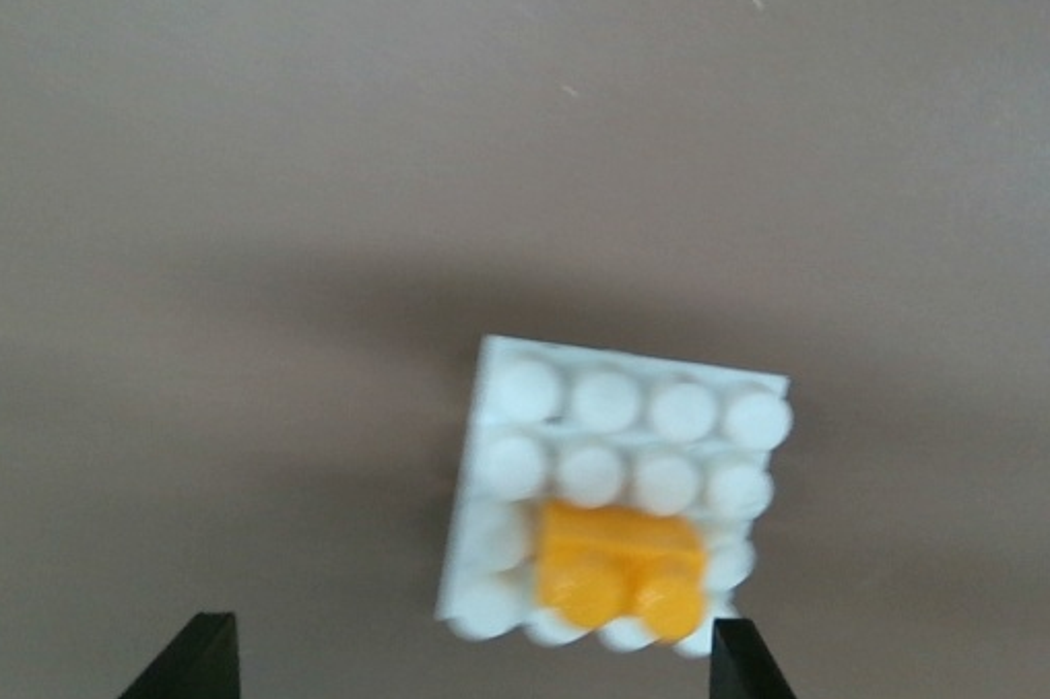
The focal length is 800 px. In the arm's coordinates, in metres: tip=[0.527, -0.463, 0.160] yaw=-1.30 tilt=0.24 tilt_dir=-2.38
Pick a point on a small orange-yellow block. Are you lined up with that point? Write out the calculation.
Small orange-yellow block: at (611, 563)
Going straight down, the gripper lands at: (454, 364)
Gap right in the picture ≈ 0.053 m
Gap up in the picture ≈ -0.063 m
Picture right, in the arm's axes = (cos(yaw), sin(yaw)) = (cos(-1.30), sin(-1.30)) = (0.267, -0.964)
Picture up, in the arm's axes = (-sin(yaw), cos(yaw)) = (0.964, 0.267)
Move = gap right × picture right + gap up × picture up = 0.053 × (0.267, -0.964) + (-0.063) × (0.964, 0.267) = (-0.047, -0.068) m
Target = tip + move = (0.527, -0.463) + (-0.047, -0.068) = (0.480, -0.531) m
Distance to move = √((-0.047)² + (-0.068)²) = 0.083 m
Lined up (within 0.02 m)? 0.083 ≥ 0.02, so no
